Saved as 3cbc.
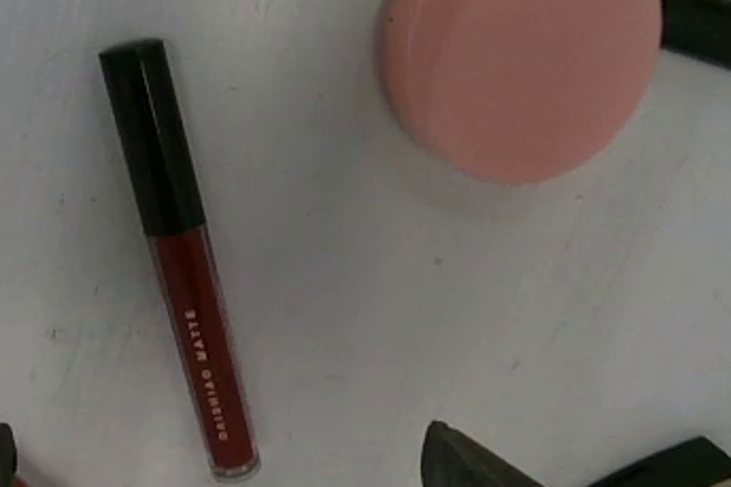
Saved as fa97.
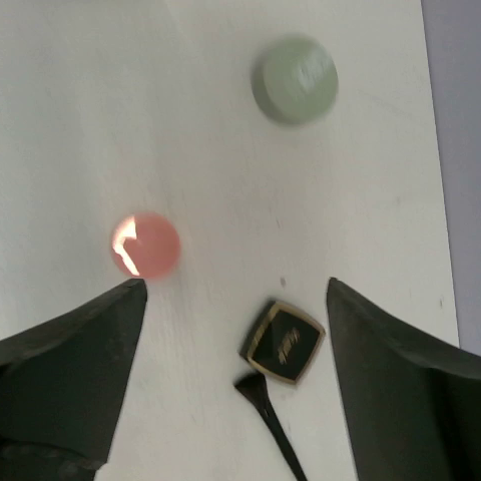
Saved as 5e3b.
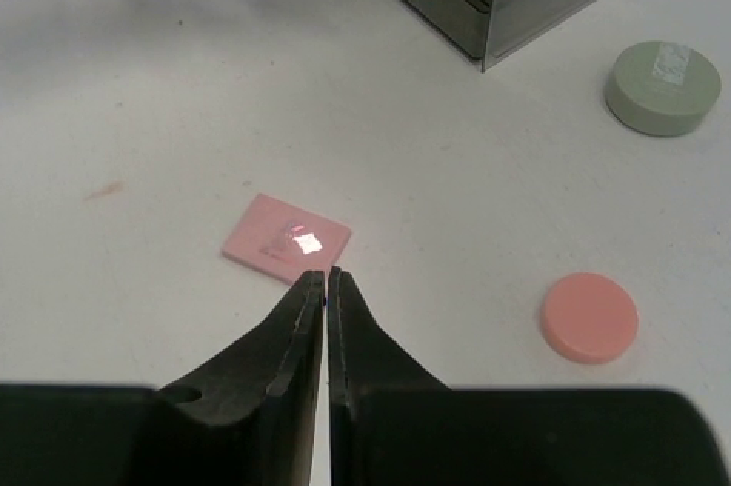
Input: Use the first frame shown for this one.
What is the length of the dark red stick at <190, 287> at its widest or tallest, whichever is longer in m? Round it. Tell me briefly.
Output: Around 0.10 meters long.
